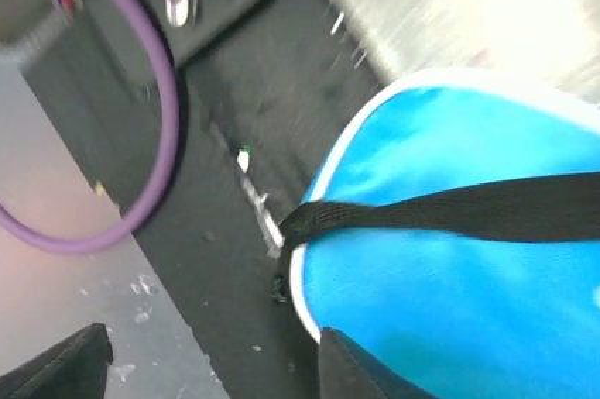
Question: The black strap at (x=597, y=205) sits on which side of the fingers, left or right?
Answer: right

